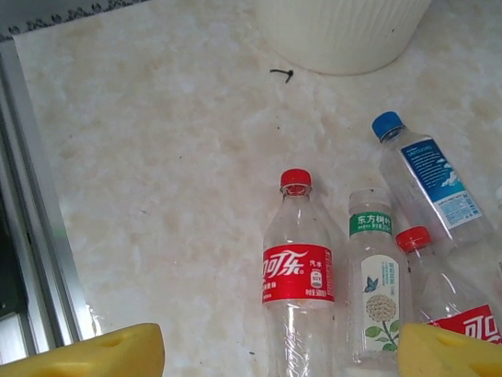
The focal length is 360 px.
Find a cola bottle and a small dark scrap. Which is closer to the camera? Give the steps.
Cola bottle: at (298, 274), depth ≈ 29.4 cm
Small dark scrap: at (290, 73), depth ≈ 45.7 cm
Depths: 29.4 < 45.7
Closer: cola bottle
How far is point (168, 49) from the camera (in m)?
0.47
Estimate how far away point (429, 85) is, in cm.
46.5
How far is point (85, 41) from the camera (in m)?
0.47
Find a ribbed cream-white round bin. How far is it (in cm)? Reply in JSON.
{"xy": [344, 26], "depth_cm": 39.0}
